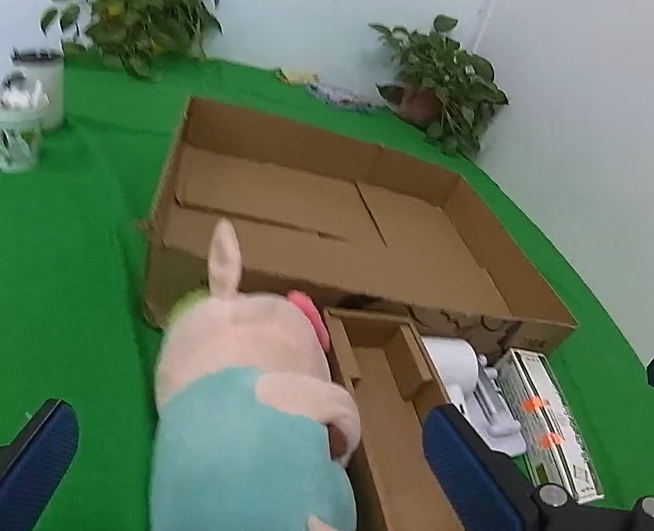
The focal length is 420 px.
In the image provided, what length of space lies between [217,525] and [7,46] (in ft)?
4.722

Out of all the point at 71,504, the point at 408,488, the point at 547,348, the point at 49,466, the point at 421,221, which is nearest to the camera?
the point at 49,466

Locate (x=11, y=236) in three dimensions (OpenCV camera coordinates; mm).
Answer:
(-265, -27, 277)

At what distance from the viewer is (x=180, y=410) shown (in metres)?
0.167

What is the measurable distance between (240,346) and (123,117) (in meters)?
0.497

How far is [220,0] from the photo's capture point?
3.187 feet

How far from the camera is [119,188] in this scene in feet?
1.260

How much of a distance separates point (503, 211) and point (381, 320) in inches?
28.47

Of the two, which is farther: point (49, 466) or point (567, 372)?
point (567, 372)

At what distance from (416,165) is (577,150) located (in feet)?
1.805

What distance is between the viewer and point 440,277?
48.8cm

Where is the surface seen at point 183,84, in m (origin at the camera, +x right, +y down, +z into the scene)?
(-0.281, -0.378, 0.759)

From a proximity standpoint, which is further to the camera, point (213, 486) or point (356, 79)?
point (356, 79)

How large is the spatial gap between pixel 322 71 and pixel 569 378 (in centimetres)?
106.4

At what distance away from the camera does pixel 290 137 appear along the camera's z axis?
0.548 metres

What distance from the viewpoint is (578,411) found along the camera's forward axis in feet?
1.346

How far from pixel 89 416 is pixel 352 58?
121.5 centimetres

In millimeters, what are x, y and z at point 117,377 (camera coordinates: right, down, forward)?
(-129, 71, 228)

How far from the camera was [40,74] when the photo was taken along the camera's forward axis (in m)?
0.376

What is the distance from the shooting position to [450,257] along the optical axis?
54.4 cm

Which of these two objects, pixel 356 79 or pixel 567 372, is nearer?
pixel 567 372

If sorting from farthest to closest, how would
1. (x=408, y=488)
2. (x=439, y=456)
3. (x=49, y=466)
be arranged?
(x=408, y=488) → (x=439, y=456) → (x=49, y=466)

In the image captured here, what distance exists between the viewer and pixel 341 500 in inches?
5.75
